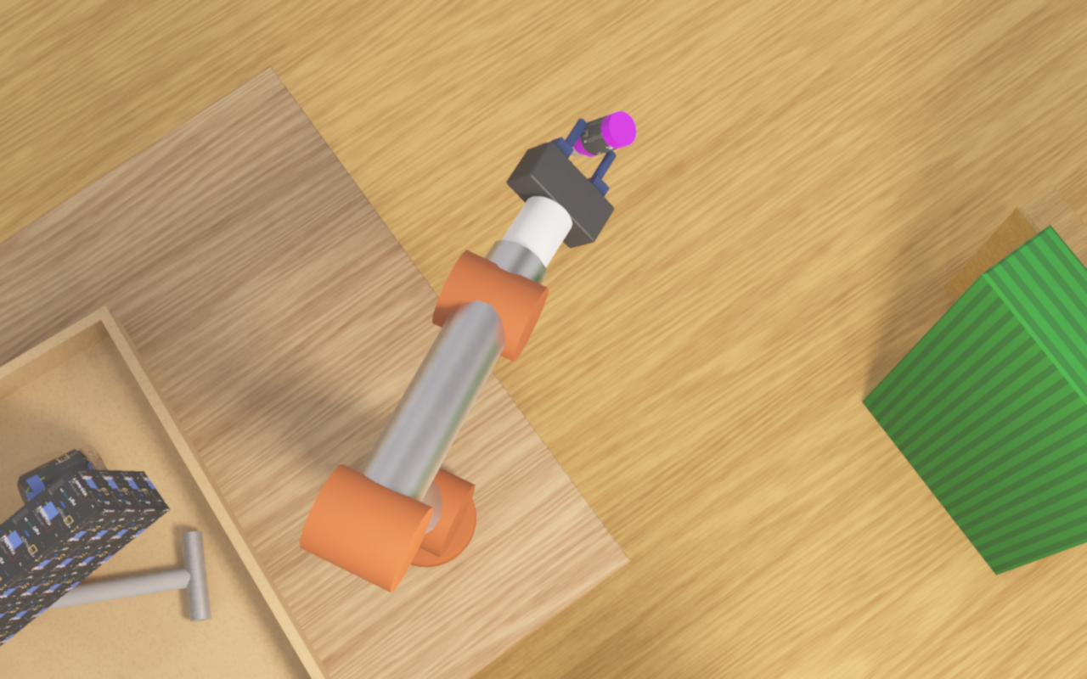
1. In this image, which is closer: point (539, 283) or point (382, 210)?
Point (539, 283)
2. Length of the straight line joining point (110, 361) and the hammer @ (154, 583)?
0.30m
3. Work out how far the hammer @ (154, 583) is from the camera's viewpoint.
2.14m
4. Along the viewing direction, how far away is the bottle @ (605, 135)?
2.06m
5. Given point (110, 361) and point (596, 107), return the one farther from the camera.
Point (596, 107)
